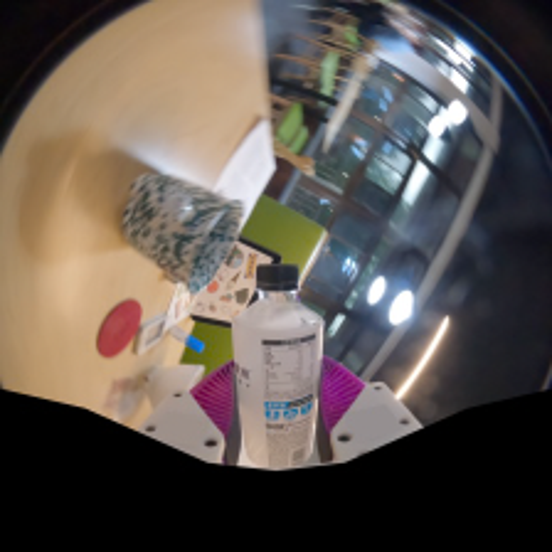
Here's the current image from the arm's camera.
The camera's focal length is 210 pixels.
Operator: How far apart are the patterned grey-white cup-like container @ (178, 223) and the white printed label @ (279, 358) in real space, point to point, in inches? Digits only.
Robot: 4.4
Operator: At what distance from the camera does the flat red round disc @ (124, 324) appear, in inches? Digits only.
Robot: 8.5
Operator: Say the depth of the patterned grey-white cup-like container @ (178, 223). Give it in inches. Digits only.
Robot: 5.4
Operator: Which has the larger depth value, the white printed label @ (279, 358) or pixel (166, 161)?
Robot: pixel (166, 161)
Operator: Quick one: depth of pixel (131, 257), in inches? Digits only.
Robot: 7.4
